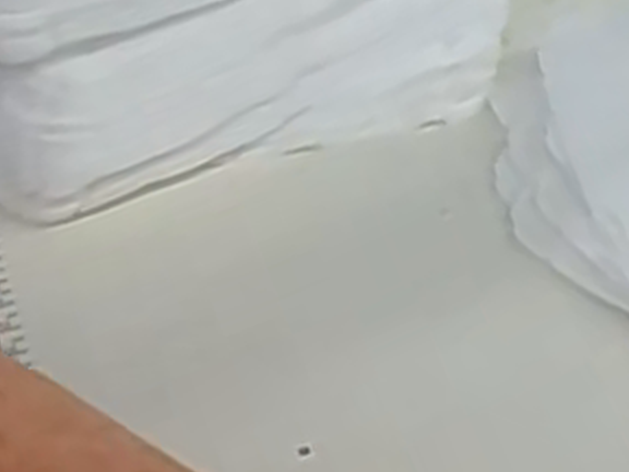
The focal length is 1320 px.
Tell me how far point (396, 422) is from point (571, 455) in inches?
1.89

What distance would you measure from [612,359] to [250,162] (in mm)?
134

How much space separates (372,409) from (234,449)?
0.135 feet

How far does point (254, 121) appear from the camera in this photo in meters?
0.43

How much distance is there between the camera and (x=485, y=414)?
0.38 metres

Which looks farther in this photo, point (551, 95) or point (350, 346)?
point (551, 95)

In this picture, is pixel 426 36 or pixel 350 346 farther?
pixel 426 36

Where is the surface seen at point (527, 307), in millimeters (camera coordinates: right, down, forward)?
(64, 21, 406)

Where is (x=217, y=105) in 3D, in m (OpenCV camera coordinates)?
(-0.031, -0.042, 0.422)

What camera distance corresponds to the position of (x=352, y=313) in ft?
1.33

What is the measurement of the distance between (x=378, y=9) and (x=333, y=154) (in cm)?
5.1

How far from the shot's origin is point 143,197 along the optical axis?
43.7cm

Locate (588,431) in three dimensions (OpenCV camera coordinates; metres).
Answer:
(0.076, 0.054, 0.378)

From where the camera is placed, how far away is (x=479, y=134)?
45.3 cm

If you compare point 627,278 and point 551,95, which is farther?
point 551,95

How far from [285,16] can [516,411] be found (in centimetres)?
14.7

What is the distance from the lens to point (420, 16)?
1.479 feet

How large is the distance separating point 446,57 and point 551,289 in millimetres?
93

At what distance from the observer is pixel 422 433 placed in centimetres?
37.8

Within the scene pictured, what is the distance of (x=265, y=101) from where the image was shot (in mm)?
432

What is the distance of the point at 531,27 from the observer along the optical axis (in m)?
0.48
